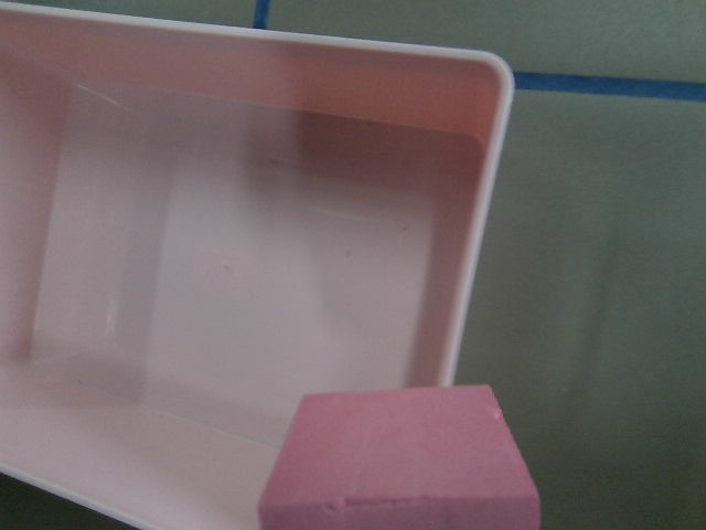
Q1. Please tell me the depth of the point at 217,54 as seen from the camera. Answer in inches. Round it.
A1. 10 in

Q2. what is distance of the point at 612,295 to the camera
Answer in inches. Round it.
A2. 11 in

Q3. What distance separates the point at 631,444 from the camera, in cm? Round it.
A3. 28 cm

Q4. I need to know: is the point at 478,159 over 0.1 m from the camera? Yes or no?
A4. Yes

